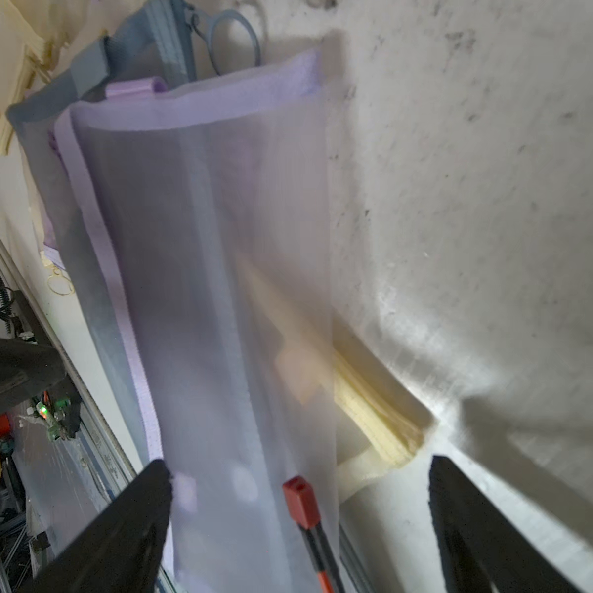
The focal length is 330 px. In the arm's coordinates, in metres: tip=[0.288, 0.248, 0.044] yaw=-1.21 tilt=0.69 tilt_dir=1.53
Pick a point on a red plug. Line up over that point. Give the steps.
Red plug: at (297, 492)
Where the gripper would land: (349, 424)
Error right in the picture ≈ -0.012 m
Error up in the picture ≈ -0.022 m
Picture right, in the arm's axes = (cos(yaw), sin(yaw)) = (cos(-1.21), sin(-1.21)) = (0.353, -0.936)
Picture up, in the arm's axes = (-sin(yaw), cos(yaw)) = (0.936, 0.353)
Move = error right × picture right + error up × picture up = -0.012 × (0.353, -0.936) + (-0.022) × (0.936, 0.353) = (-0.025, 0.003) m
Target = tip + move = (0.288, 0.248) + (-0.025, 0.003) = (0.263, 0.251) m
Distance to move = √((-0.025)² + 0.003²) = 0.025 m
Lined up before the move (within 0.02 m)? 0.025 ≥ 0.02, so no
